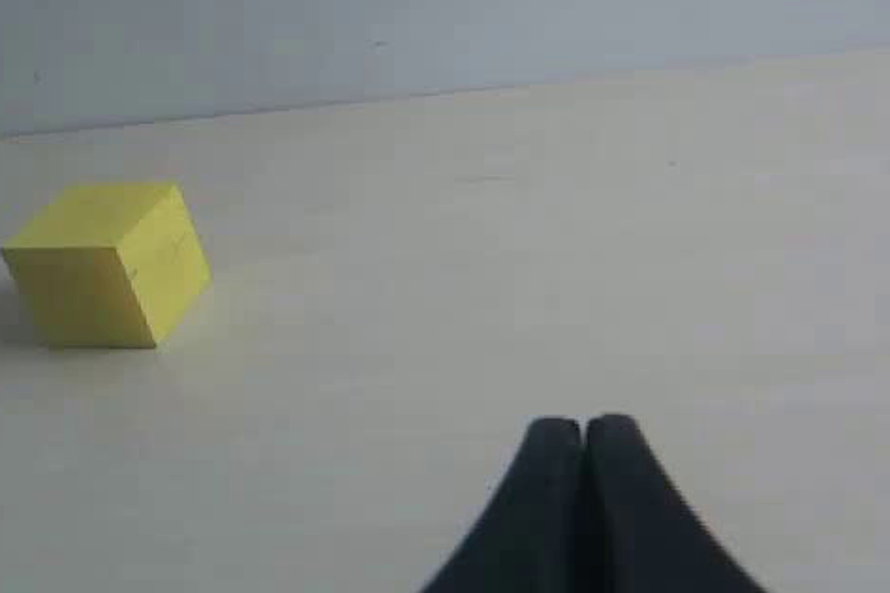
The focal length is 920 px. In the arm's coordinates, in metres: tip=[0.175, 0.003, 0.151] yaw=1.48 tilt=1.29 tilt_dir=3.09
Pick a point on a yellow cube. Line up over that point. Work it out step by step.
Yellow cube: at (111, 267)
Going straight down, the gripper lands: below the picture
Error right in the picture ≈ -0.225 m
Error up in the picture ≈ 0.257 m
Picture right, in the arm's axes = (cos(yaw), sin(yaw)) = (cos(1.48), sin(1.48)) = (0.091, 0.996)
Picture up, in the arm's axes = (-sin(yaw), cos(yaw)) = (-0.996, 0.091)
Move = error right × picture right + error up × picture up = -0.225 × (0.091, 0.996) + 0.257 × (-0.996, 0.091) = (-0.276, -0.201) m
New position = tip + move = (0.175, 0.003) + (-0.276, -0.201) = (-0.101, -0.198) m
Distance to move = √((-0.276)² + (-0.201)²) = 0.341 m
Lined up before the move (within 0.02 m)? 0.341 ≥ 0.02, so no
